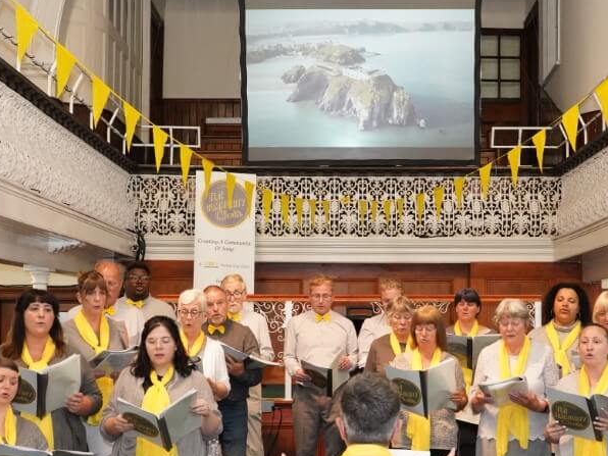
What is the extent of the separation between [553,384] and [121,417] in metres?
2.15

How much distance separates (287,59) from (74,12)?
2.44 meters

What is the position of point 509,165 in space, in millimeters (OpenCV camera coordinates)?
(2124, -641, 10158)

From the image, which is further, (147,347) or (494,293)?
(494,293)

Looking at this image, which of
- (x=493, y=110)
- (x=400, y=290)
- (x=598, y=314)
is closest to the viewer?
(x=598, y=314)

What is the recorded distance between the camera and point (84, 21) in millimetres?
11361

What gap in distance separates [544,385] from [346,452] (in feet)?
9.23

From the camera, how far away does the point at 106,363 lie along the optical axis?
523cm

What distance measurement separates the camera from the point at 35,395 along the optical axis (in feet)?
14.5

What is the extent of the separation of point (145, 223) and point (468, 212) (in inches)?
144

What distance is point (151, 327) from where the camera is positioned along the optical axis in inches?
181

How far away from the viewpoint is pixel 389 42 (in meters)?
11.6

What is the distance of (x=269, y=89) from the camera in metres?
11.7

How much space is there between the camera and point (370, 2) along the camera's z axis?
14.2 metres

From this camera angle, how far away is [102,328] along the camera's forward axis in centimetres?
552

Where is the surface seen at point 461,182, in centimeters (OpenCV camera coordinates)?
(164, -47, 1020)

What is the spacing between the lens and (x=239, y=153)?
1510cm

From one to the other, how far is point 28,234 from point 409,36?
17.8ft

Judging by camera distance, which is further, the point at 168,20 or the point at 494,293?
the point at 168,20

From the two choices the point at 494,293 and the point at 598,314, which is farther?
the point at 494,293

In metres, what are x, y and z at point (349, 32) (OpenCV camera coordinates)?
(0.54, -2.29, 11.69)

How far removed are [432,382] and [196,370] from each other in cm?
121

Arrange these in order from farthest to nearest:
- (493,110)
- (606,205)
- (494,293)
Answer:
(493,110), (494,293), (606,205)
